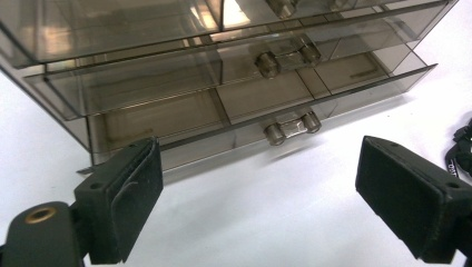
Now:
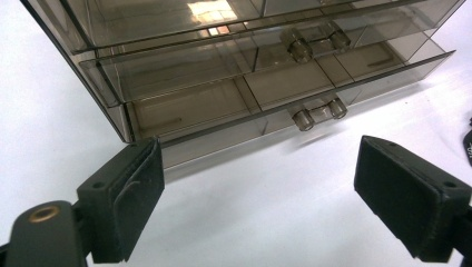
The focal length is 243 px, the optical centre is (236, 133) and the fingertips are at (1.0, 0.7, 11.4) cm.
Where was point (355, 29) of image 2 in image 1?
[328, 42]
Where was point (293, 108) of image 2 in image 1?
[265, 121]
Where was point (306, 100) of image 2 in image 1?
[279, 113]
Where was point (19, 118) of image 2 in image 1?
out of view
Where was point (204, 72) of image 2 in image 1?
[169, 85]
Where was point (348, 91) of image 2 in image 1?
[324, 105]
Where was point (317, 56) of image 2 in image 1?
[286, 69]
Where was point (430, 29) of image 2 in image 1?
[412, 41]
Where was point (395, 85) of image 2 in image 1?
[377, 97]
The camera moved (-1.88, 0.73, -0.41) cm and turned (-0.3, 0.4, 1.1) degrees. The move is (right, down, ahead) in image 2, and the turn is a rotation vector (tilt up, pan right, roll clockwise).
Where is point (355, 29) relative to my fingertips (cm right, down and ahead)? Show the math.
Same point in image 1: (328, 42)
Lens distortion: small
Corrected for the turn = (328, 42) rotated by (0.3, -0.4, -1.1) degrees = (324, 39)
Parallax in x = 324 - 355 = -31 px
Pixels from centre = 324 - 236 = 88 px
Depth = (focal length × move right - pixels from centre × move ahead) / parallax = (243 × (-1.88) - 88 × (-0.41)) / (-31) = (-456.84 - (-36.08)) / (-31) = -420.76 / (-31) = 13.6 cm
Right of the camera ≈ 6.8 cm
Down from the camera ≈ -5.9 cm
From the fingertips = (right, down, depth) - fingertips = (6.8, -5.9, 13.6) - (1.0, 0.7, 11.4) = (5.8, -6.6, 2.2) cm
Would closing now pinch that exact spot? no
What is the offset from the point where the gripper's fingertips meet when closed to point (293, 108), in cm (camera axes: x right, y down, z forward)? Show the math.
Same point in image 1: (265, 121)
Lens distortion: small
Corrected for the turn = (265, 121) rotated by (0.3, -0.4, -1.1) degrees = (263, 119)
Parallax in x = 263 - 293 = -30 px
Pixels from centre = 263 - 236 = 27 px
Depth = (focal length × move right - pixels from centre × move ahead) / parallax = (243 × (-1.88) - 27 × (-0.41)) / (-30) = (-456.84 - (-11.07)) / (-30) = -445.77 / (-30) = 14.9 cm
Right of the camera = (x - centre x) × depth / focal length = (293 - 236) × 14.9 / 243 = 3.5 cm
Down from the camera = (y - centre y) × depth / focal length = (108 - 133) × 14.9 / 243 = -1.5 cm
From the fingertips = (right, down, depth) - fingertips = (3.5, -1.5, 14.9) - (1.0, 0.7, 11.4) = (2.5, -2.2, 3.5) cm
Would closing now pinch that exact spot? no
